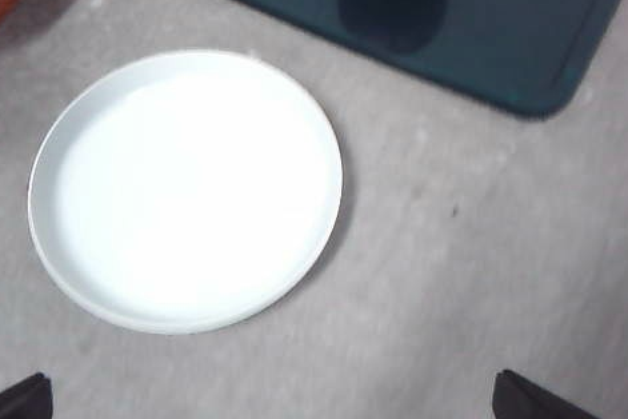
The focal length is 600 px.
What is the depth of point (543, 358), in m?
0.32
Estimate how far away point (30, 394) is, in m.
0.11
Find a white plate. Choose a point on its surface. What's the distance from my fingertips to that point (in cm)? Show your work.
Where the fingertips would meet: pixel (276, 392), depth ~ 12.3 cm
White plate: pixel (184, 190), depth ~ 36.7 cm
Forward = object depth - fingertip depth = 36.7 - 12.3 = 24.4 cm
Right of the fingertips ~ -5.4 cm
Down from the fingertips ~ -6.5 cm
Straight-line distance = sqrt(forward**2 + right**2 + down**2) = sqrt(24.4**2 + (-5.4)**2 + (-6.5)**2) = 25.8 cm
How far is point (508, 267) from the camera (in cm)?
34.0
